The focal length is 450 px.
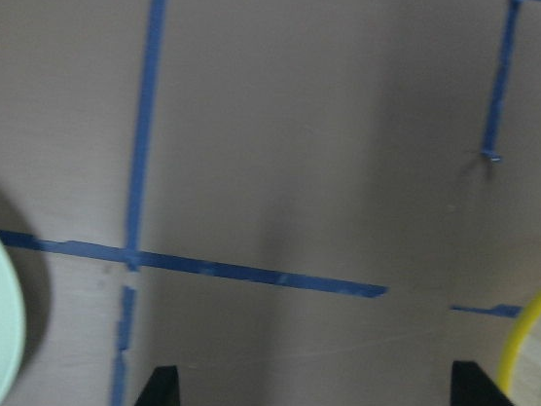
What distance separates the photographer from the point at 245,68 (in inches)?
12.28

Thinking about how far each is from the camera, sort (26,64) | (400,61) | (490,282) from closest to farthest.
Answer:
(26,64) → (400,61) → (490,282)

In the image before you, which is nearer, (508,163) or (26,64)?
(26,64)

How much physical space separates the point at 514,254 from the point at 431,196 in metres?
0.08

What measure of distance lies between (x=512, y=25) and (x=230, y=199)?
24.0cm

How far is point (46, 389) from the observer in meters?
0.32

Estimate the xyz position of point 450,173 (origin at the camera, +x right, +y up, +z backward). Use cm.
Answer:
(13.3, 2.2, -33.3)

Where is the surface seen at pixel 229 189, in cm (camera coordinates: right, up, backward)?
(-2.9, 1.0, -31.8)

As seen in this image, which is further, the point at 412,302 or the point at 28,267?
the point at 412,302

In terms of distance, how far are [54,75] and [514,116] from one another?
1.065 feet

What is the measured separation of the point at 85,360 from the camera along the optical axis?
1.042 ft

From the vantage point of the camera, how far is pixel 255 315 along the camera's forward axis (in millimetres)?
328

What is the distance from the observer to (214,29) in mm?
307

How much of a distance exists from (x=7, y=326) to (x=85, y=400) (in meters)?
0.08

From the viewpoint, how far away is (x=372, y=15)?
317 millimetres

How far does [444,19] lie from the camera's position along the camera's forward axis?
323mm

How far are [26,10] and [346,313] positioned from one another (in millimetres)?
299

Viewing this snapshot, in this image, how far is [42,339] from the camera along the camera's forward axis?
313 millimetres

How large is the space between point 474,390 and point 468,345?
24.6 centimetres

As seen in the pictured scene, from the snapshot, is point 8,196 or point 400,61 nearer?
point 8,196

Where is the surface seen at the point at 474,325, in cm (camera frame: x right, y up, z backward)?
(15.8, -9.5, -34.6)

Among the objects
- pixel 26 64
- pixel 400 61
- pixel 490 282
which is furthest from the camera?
pixel 490 282

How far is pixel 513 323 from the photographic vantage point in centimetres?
34.9
